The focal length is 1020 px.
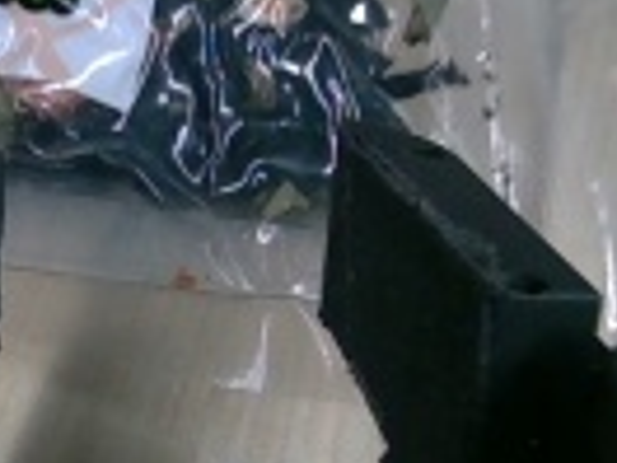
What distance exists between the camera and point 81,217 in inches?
5.28

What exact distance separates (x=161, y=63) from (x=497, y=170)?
5.3 cm

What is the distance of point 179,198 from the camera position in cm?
13.5

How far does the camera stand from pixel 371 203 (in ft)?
0.32

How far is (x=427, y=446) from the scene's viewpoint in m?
0.09

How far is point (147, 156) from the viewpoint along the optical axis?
0.443ft

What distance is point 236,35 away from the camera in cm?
14.6

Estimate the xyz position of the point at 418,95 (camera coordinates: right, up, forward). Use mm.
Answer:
(15, 20, 154)

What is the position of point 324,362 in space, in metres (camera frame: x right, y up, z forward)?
(0.001, -0.018, 0.146)

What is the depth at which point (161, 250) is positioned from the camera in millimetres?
144

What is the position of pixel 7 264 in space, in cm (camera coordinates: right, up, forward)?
(-4.1, -0.5, 13.6)

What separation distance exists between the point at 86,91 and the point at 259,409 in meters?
0.05

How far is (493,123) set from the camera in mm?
160

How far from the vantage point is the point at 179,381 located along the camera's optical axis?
0.453ft
